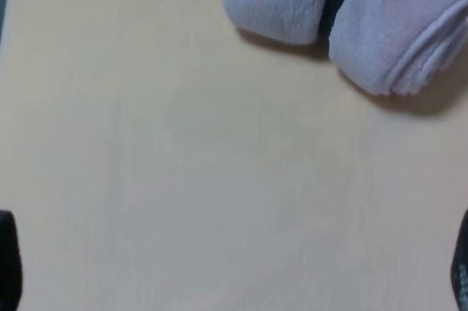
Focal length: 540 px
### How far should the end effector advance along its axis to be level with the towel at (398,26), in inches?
Roughly 9.8in

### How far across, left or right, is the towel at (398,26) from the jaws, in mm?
Right: 116mm

